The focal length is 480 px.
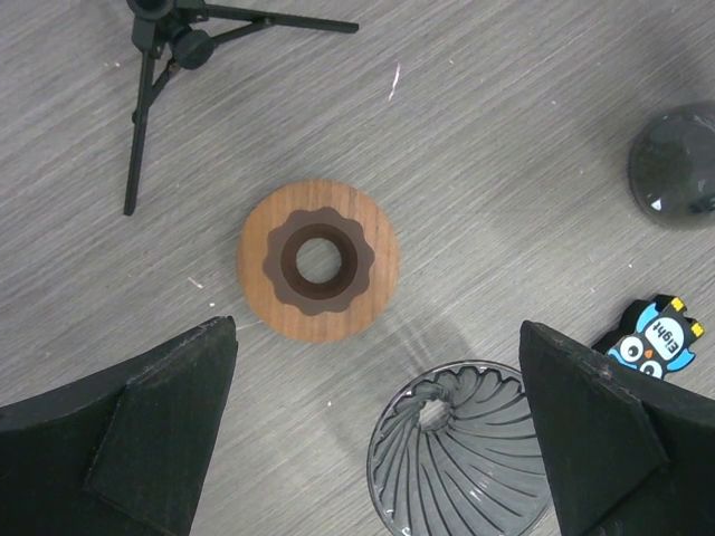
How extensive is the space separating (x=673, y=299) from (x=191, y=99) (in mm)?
355

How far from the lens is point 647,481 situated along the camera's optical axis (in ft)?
0.246

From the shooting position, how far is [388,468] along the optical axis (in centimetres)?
26.3

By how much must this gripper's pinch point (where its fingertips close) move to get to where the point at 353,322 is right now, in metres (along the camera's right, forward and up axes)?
(-0.008, 0.154, -0.015)

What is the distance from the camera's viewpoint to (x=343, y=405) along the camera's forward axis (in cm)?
33.1

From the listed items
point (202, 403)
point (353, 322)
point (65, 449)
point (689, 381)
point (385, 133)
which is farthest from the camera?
point (689, 381)

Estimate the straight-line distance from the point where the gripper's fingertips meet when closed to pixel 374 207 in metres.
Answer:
0.162

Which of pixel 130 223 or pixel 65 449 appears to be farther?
pixel 130 223

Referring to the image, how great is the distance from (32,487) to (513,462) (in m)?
0.265

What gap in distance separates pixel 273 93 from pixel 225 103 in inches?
1.24

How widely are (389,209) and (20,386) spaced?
0.858ft

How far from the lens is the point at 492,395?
0.280 meters

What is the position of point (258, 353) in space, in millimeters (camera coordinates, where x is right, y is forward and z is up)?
(-65, 325, -57)

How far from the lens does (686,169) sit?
0.294 metres

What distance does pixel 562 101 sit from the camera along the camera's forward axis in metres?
0.335

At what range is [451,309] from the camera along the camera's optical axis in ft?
1.097

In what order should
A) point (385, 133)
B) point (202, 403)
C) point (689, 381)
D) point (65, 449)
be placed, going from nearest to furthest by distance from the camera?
point (65, 449)
point (202, 403)
point (385, 133)
point (689, 381)

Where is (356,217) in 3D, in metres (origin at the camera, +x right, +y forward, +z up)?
(0.000, 0.300, 0.031)

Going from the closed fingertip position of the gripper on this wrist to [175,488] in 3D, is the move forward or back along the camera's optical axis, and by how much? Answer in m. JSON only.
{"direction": "back", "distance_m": 0.040}

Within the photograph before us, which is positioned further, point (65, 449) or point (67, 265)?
point (67, 265)

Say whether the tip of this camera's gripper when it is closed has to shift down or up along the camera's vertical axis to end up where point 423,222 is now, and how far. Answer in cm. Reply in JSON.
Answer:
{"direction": "up", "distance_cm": 5.0}

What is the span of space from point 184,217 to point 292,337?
0.105 meters

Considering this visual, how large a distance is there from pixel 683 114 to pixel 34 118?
0.419 meters

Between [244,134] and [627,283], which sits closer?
[244,134]

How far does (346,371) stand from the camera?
1.083 ft

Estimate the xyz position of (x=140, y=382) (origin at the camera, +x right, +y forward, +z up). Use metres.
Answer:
(-0.042, 0.095, -0.022)

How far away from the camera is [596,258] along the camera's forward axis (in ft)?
1.121
